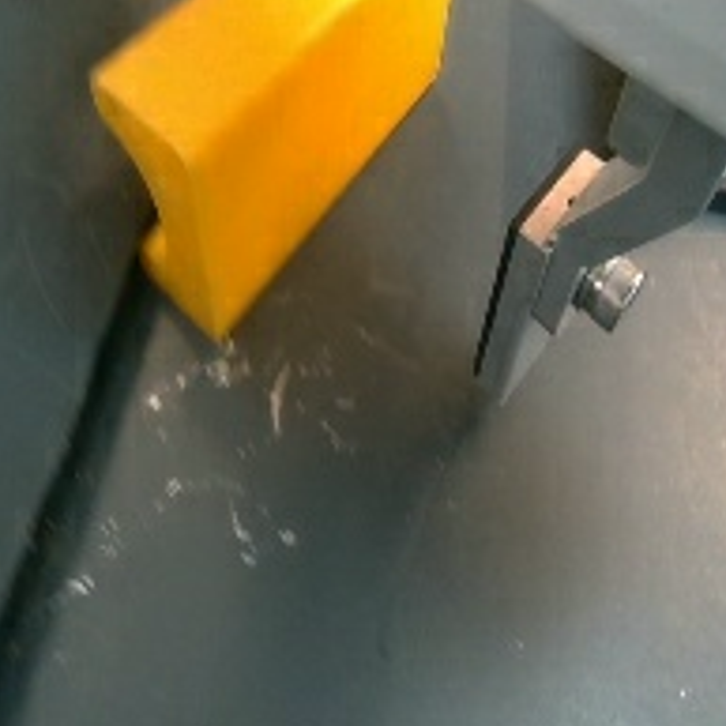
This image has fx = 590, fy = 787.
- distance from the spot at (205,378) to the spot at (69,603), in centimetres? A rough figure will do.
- Approx. 5 centimetres.
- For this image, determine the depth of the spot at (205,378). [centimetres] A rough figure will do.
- Approx. 14 centimetres.
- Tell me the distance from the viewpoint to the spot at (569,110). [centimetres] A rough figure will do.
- Approx. 19 centimetres.
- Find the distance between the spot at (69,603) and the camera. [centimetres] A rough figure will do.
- Approx. 12 centimetres.
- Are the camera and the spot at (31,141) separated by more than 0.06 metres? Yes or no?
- Yes.
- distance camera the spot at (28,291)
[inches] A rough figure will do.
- Approx. 5 inches.
